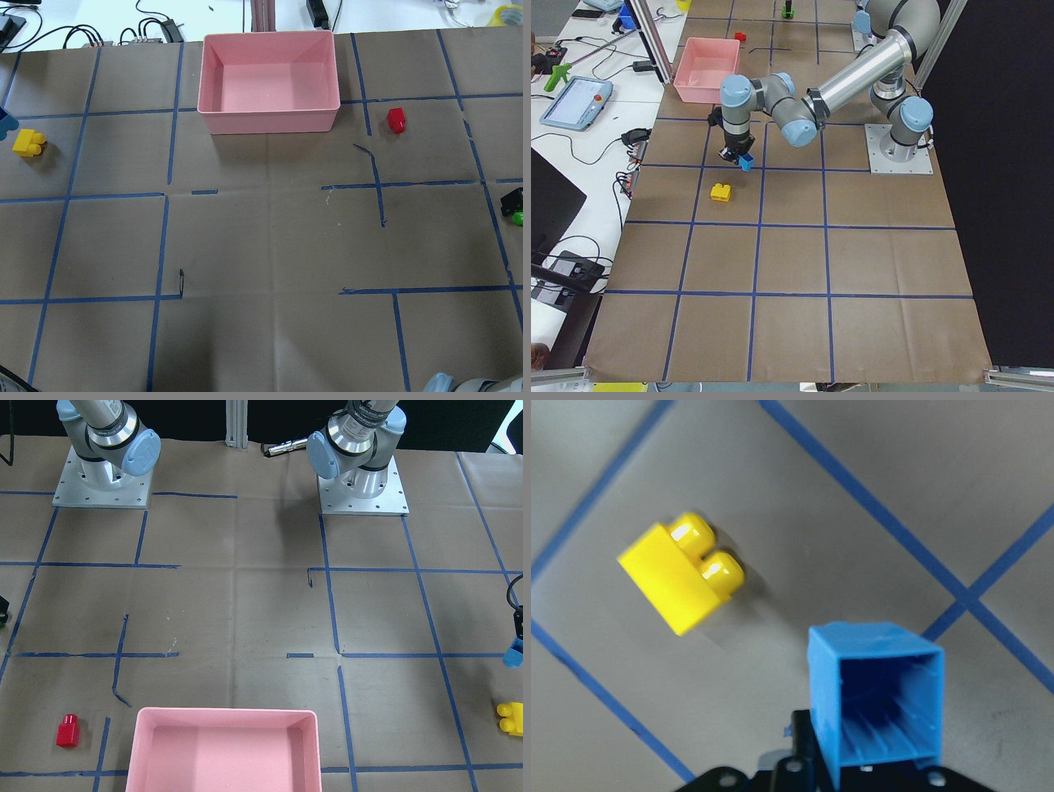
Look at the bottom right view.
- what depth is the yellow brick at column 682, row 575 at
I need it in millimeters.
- Its depth is about 242 mm.
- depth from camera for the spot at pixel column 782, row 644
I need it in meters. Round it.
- It's about 0.27 m away.
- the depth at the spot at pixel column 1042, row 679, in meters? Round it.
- It's 0.26 m away.
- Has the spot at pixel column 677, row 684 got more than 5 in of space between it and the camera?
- yes
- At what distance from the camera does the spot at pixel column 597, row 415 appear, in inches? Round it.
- About 10 in.
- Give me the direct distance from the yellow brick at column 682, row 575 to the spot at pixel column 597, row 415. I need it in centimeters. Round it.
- My estimate is 13 cm.
